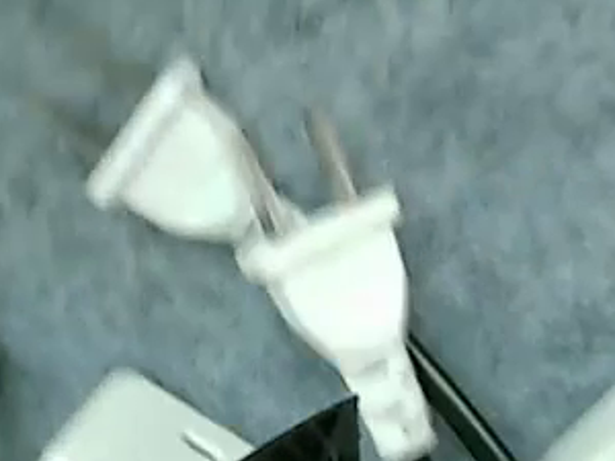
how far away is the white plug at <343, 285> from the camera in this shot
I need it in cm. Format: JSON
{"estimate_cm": 13.4}
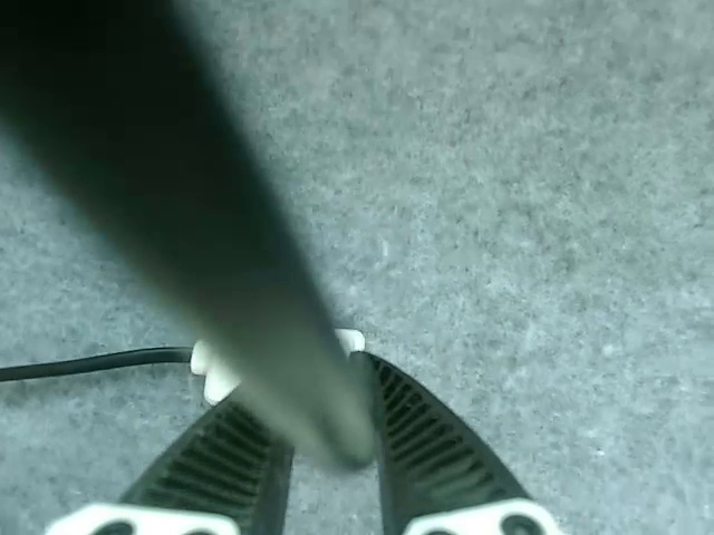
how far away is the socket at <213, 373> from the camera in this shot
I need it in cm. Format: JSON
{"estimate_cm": 15.5}
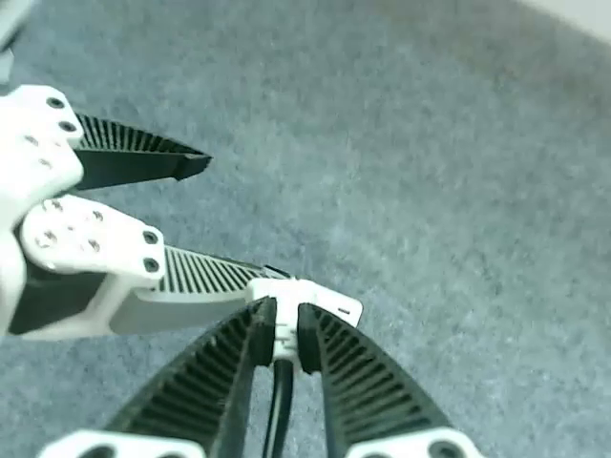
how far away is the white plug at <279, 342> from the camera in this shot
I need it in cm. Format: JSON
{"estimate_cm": 12.0}
